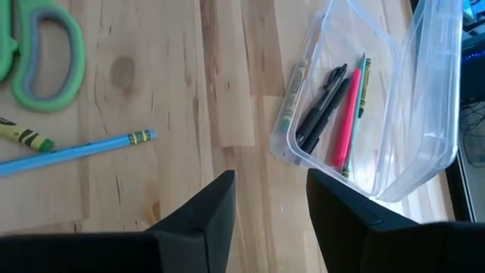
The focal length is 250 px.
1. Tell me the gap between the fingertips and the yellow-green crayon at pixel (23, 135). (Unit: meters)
0.149m.
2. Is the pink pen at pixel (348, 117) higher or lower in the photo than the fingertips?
Higher.
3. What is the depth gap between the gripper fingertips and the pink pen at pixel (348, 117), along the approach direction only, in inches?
7.3in.
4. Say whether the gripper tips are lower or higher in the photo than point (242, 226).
Higher.
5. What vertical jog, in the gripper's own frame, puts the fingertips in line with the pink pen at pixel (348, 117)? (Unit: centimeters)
2.5cm down.
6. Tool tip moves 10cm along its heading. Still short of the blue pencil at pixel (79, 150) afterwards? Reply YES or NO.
NO.
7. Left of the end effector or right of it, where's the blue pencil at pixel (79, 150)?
Left.
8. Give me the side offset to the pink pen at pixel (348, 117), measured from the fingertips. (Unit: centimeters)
10.9cm right.
